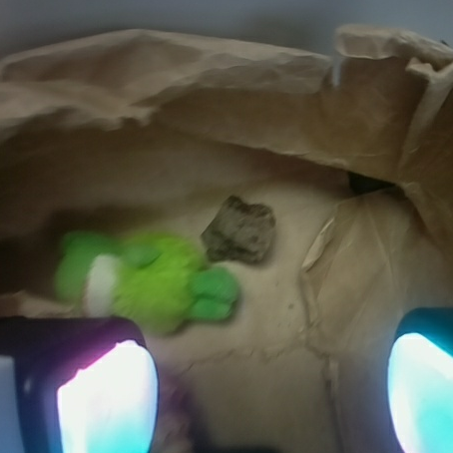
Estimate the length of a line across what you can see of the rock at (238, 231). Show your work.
Actual span ≈ 3.1 cm
Endpoints: (236, 260), (241, 198)
Span in pixels = √((241 - 236)² + (260 - 198)²) = 62 px
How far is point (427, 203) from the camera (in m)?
0.14
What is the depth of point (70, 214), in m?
0.15
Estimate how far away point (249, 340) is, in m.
0.16
